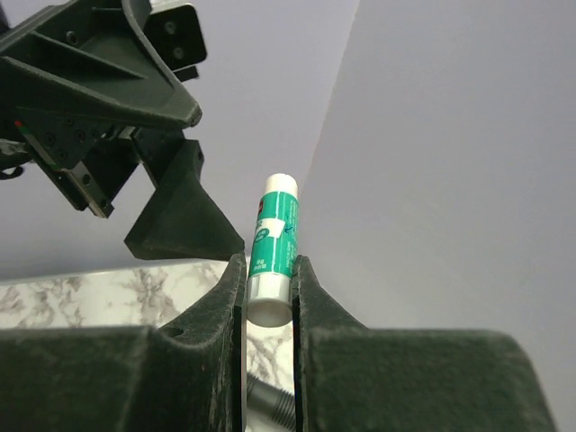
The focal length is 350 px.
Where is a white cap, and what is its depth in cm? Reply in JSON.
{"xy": [268, 310], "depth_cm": 13.0}
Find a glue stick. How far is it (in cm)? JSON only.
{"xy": [274, 252], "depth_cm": 14.1}
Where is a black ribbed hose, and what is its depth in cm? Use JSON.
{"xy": [268, 400], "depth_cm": 50.4}
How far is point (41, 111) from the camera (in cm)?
14.3
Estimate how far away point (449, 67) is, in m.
0.56
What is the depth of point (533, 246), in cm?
48.1
